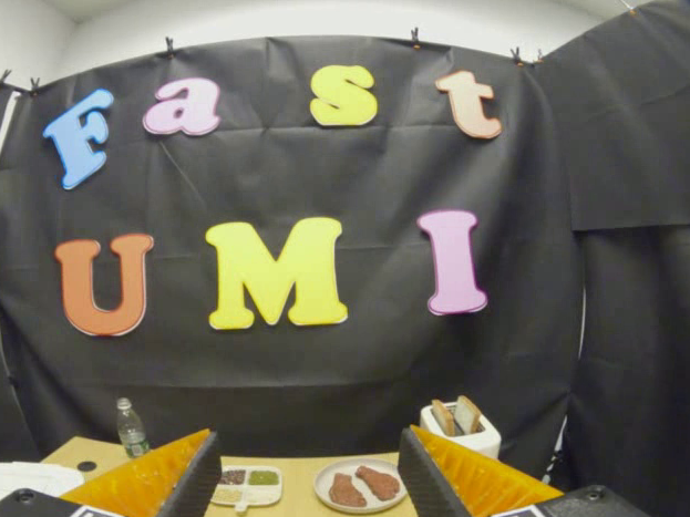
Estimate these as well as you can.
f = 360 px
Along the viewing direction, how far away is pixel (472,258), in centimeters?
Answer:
The depth is 94.4 cm.
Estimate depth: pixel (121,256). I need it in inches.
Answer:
Approximately 32.3 in.
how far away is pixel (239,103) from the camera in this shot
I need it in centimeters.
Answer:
Somewhere near 93.1 cm.
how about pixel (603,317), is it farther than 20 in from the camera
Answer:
Yes
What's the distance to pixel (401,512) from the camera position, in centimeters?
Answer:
The camera is 50.5 cm from pixel (401,512).
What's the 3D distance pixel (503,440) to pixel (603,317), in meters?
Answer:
That's roughly 0.524 m.
